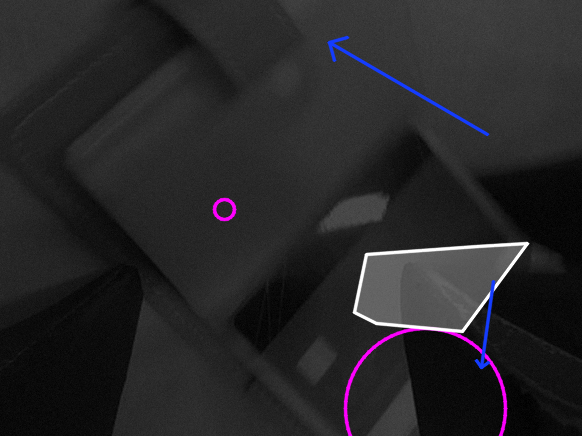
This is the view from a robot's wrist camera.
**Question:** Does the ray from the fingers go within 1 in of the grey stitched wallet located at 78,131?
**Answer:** no

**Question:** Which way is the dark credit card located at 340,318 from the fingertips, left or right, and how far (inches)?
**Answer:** right by 0.8 in

